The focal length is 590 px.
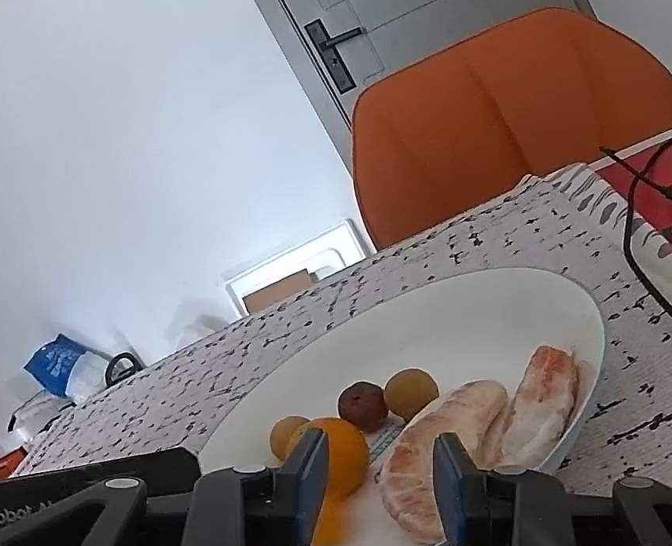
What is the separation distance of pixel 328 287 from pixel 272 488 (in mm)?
457

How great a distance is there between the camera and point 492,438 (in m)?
0.226

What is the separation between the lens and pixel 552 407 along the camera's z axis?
194mm

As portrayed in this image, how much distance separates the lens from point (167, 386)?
1.791ft

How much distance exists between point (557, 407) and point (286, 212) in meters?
1.664

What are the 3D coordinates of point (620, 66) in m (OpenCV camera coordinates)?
(0.377, -0.285, 0.691)

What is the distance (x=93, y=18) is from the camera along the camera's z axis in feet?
5.447

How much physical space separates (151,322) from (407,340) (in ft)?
5.998

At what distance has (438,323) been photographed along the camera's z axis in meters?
0.312

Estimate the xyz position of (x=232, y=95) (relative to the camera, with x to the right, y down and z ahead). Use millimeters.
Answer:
(-319, -541, 1717)

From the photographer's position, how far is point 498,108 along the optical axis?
78.5 cm

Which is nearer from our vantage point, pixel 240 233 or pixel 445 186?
pixel 445 186

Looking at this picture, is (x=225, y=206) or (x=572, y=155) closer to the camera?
(x=572, y=155)

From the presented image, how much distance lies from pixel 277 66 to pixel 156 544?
1725mm

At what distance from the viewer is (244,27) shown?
1.641m

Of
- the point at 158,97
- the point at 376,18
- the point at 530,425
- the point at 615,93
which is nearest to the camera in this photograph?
the point at 530,425

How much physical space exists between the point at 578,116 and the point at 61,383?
1.822 meters

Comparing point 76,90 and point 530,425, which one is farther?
point 76,90

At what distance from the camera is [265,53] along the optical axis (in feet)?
5.459

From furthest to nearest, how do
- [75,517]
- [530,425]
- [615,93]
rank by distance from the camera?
[615,93] > [530,425] > [75,517]

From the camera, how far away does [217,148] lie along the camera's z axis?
177.8 cm

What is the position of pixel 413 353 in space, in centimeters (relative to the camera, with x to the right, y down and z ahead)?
(4.2, 4.4, 31.3)

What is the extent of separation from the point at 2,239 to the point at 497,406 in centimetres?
216.6
